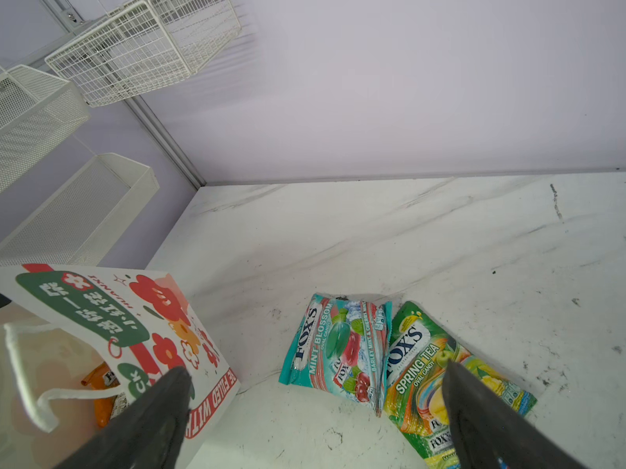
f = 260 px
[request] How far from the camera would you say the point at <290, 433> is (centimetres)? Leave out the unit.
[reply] 36.0
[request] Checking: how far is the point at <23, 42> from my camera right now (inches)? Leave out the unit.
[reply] 18.7
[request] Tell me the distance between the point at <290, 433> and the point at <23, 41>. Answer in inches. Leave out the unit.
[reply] 30.8
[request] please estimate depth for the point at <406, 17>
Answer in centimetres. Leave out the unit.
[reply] 36.6
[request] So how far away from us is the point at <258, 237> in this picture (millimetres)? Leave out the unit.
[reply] 592
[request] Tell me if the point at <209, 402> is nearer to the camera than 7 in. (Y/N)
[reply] N
